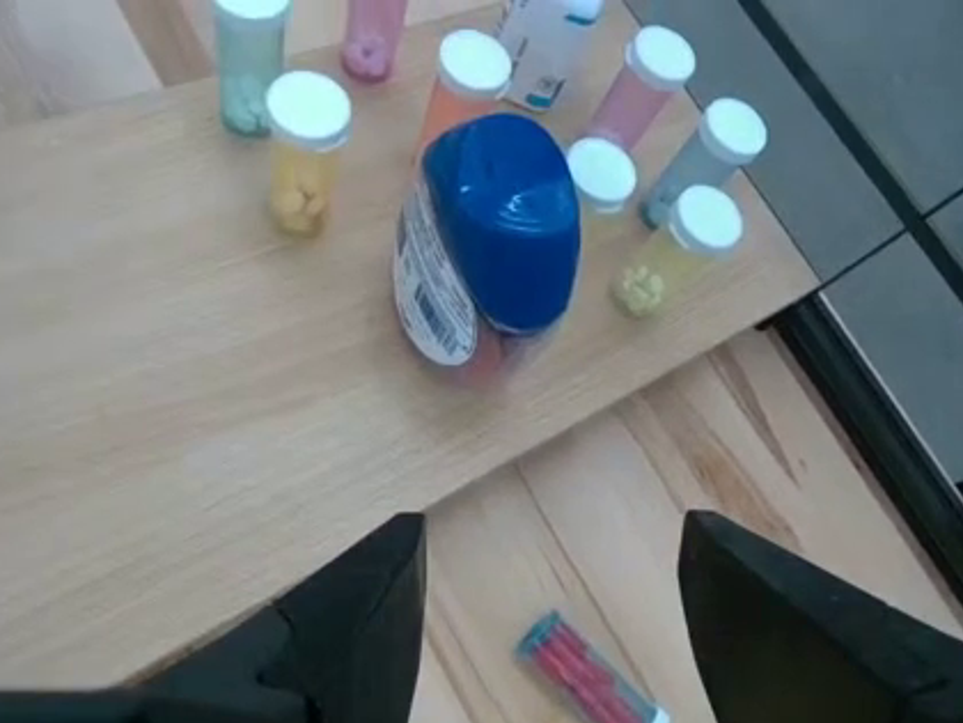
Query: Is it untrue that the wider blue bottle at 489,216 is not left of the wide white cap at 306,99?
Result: no
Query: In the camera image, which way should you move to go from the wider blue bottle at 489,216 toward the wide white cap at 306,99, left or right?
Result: left
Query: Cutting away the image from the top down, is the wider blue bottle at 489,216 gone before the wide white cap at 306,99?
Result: no
